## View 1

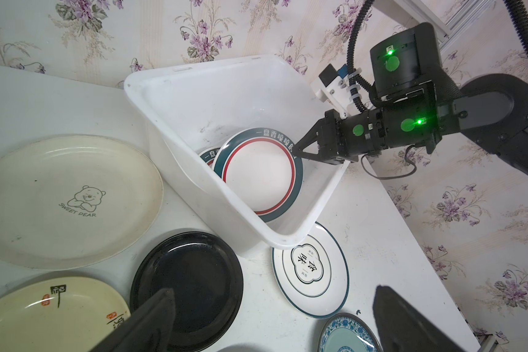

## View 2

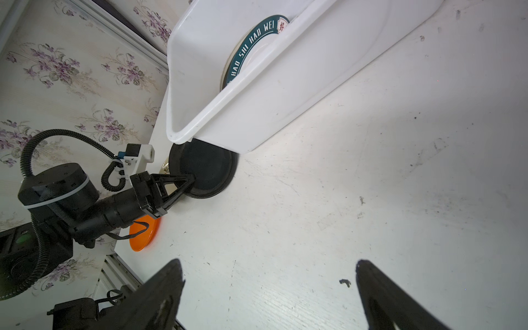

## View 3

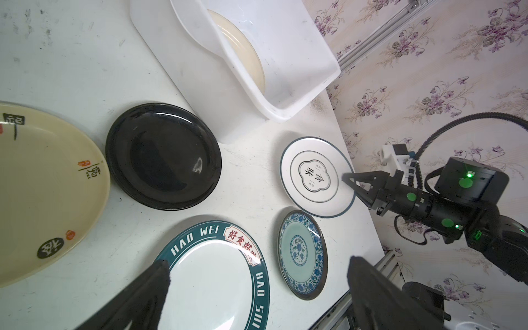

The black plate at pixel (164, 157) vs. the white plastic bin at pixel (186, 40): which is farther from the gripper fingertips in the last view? white plastic bin
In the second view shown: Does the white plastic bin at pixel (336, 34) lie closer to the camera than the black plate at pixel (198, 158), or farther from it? closer
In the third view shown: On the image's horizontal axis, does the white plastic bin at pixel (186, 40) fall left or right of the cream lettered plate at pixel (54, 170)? right
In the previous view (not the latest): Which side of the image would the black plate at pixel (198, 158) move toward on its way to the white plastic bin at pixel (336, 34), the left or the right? right
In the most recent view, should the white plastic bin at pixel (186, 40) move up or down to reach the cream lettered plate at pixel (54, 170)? down
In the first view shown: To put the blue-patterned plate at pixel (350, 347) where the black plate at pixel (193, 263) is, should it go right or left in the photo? left
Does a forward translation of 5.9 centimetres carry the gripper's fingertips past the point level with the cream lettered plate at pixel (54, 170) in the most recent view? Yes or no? no
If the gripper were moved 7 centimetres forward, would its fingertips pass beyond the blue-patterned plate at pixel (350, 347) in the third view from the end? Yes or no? no
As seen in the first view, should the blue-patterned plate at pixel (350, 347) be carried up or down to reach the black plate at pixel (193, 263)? up
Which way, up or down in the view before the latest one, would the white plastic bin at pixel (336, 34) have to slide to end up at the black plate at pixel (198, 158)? down
